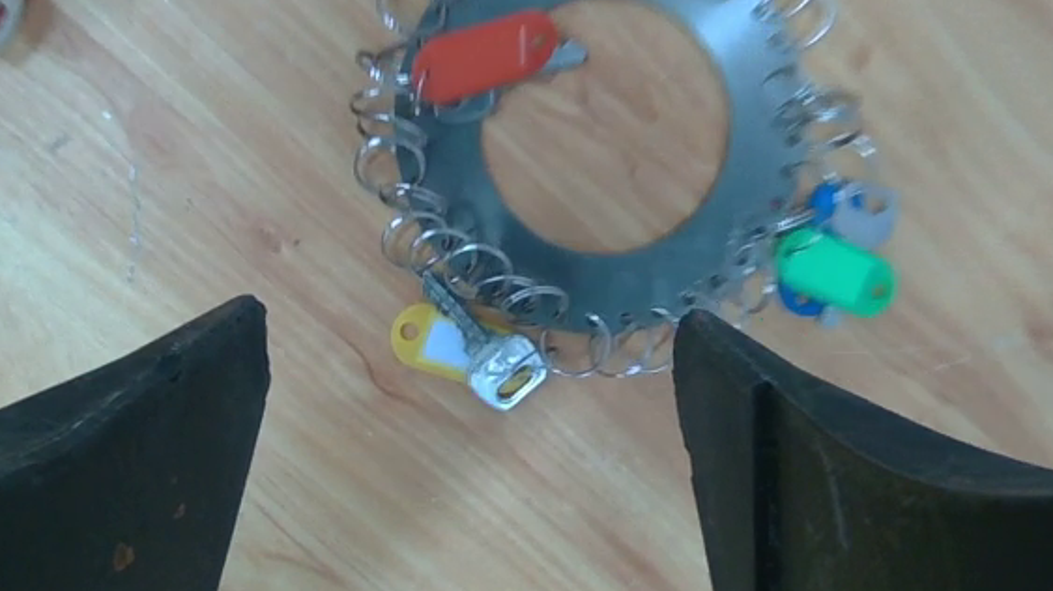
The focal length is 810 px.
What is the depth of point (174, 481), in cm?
10.5
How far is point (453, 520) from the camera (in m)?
0.276
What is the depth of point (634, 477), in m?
0.282
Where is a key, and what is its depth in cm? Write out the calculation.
Position in the image: (505, 373)
Edge pixels: (421, 284), (528, 391)
Size in the image = √((528 − 421)² + (391 − 284)²) = 151 px
Real size ≈ 5.2 cm
Depth = focal length × real size ÷ size in the image = 810 × 5.2 ÷ 151 = 27.9 cm
